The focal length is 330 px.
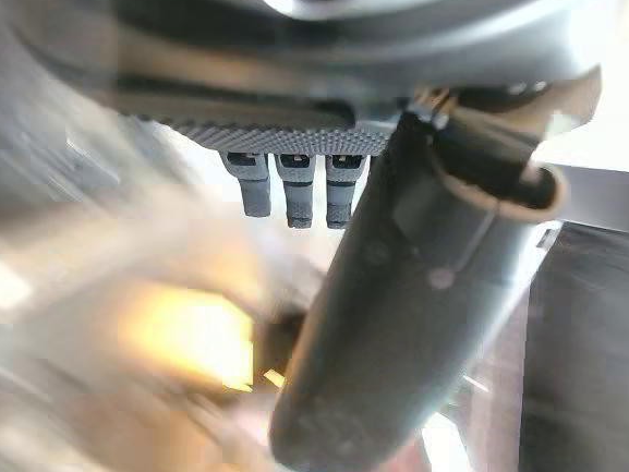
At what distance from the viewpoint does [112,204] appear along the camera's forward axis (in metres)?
0.167

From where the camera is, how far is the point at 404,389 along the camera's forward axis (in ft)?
0.226

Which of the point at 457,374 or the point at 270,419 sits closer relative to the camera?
the point at 457,374

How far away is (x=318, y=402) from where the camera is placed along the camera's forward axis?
0.083 metres

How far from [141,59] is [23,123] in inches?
4.87

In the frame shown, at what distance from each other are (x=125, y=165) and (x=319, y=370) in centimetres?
14.4

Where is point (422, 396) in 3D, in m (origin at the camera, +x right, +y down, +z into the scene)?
(0.023, 0.035, 0.070)

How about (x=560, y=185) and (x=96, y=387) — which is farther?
(x=96, y=387)

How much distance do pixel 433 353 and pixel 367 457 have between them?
46 millimetres

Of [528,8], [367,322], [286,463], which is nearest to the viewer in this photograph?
[528,8]

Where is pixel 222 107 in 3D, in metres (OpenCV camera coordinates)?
(-0.017, -0.024, 0.066)

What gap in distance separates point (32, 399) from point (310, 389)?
0.138 metres

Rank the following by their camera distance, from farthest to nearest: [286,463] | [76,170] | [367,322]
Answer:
[76,170] > [286,463] > [367,322]

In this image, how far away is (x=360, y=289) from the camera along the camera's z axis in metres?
0.063

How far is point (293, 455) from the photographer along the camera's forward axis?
0.308 feet

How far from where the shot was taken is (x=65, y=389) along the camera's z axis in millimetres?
157

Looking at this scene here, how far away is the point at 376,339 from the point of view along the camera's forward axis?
6.4 cm

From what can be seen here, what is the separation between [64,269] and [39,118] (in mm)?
62

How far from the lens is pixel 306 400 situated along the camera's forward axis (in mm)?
86

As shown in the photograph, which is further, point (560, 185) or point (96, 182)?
point (96, 182)

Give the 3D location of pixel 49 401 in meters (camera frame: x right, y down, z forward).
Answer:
(-0.115, 0.072, 0.153)

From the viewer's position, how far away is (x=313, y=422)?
0.285ft

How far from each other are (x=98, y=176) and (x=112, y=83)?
4.88 inches
